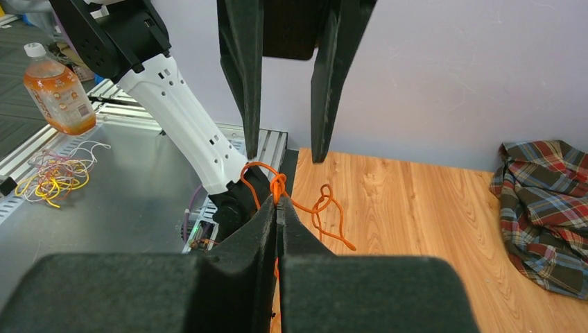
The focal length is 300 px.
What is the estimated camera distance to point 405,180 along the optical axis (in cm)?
67.2

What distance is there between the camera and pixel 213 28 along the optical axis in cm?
61.2

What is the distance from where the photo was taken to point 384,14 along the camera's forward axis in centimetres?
54.9

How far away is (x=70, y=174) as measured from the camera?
2.033 feet

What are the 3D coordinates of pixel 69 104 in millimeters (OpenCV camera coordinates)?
(-488, -133, 651)

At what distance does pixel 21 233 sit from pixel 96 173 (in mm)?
163

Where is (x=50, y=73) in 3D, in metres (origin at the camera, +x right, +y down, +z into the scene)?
(-0.502, -0.191, 0.615)

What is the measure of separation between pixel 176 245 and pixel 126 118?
0.433 m

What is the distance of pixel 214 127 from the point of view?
0.423 m

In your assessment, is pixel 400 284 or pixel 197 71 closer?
pixel 400 284

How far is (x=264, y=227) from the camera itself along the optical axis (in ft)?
0.332

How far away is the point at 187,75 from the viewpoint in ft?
2.278

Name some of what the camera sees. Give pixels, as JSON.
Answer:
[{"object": "orange cable", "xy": [279, 182]}]

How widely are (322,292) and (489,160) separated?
862 mm

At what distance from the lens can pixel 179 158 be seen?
0.678m

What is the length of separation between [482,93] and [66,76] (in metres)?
0.887

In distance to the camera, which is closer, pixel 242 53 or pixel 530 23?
pixel 242 53

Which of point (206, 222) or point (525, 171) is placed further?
point (525, 171)
